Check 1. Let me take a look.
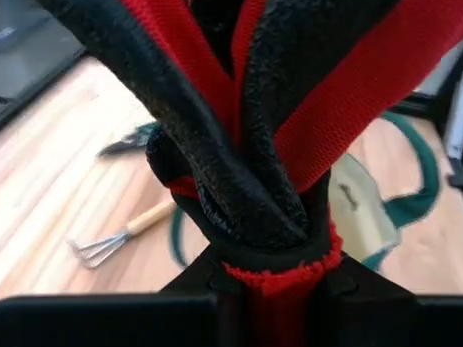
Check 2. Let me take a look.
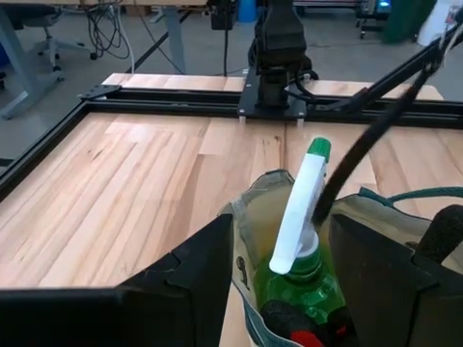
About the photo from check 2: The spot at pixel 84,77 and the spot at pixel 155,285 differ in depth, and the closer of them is the spot at pixel 155,285.
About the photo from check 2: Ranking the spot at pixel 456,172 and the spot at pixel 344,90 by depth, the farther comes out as the spot at pixel 344,90.
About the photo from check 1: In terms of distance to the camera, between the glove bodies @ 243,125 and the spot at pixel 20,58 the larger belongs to the spot at pixel 20,58.
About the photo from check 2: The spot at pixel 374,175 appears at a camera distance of 45.8cm.
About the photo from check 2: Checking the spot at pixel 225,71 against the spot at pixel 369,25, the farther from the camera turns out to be the spot at pixel 369,25.
